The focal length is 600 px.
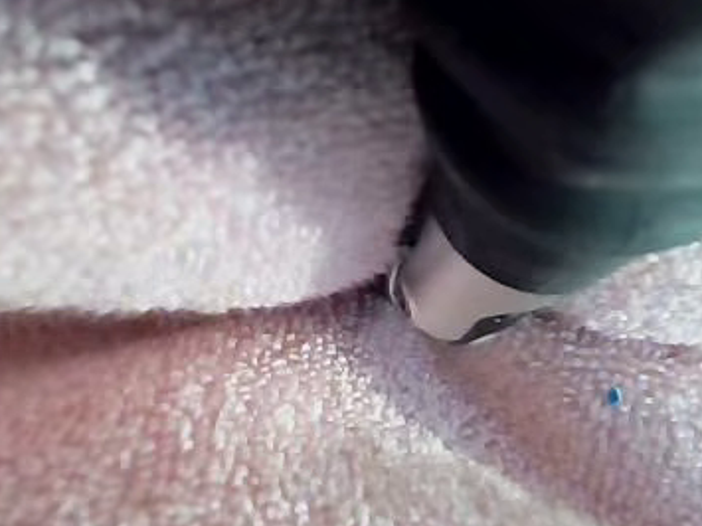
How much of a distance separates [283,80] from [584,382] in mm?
62

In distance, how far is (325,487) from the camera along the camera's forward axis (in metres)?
0.08

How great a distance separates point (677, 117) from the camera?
0.199ft

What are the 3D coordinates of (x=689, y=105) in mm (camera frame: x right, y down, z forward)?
(35, -16, 59)

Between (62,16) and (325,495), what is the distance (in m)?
0.07

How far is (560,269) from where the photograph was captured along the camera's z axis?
0.251 feet

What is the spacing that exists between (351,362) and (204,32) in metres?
0.05

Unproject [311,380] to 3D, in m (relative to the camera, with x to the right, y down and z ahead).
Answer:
(-0.006, 0.017, 0.087)

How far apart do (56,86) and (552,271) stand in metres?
0.07

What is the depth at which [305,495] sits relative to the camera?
0.252 ft

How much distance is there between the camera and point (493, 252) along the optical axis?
7.4 cm

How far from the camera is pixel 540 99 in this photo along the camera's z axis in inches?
2.49

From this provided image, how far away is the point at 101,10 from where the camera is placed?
0.227ft

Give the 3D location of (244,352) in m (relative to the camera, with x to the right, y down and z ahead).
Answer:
(-0.015, 0.012, 0.086)

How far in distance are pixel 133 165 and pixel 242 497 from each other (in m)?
0.04

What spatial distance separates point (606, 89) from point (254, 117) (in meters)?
0.04

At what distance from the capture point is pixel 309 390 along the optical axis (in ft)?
0.28

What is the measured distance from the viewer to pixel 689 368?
0.09 metres
